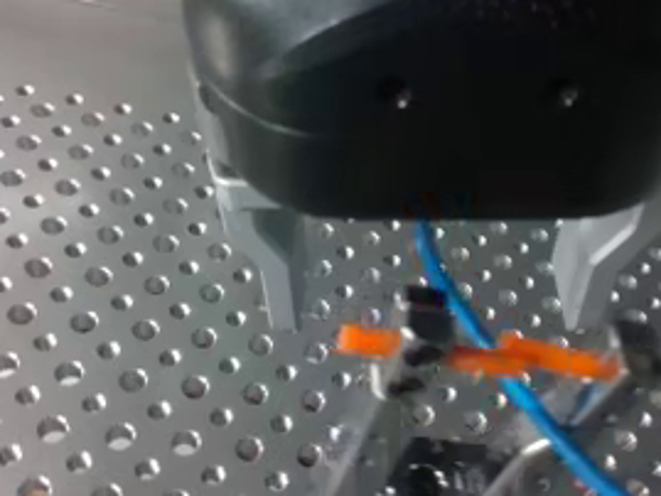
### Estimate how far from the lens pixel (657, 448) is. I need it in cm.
27.4

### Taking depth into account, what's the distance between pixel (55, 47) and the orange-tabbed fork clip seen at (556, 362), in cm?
31.9

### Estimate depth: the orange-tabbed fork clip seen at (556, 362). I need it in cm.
8.6

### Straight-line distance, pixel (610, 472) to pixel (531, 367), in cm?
20.4

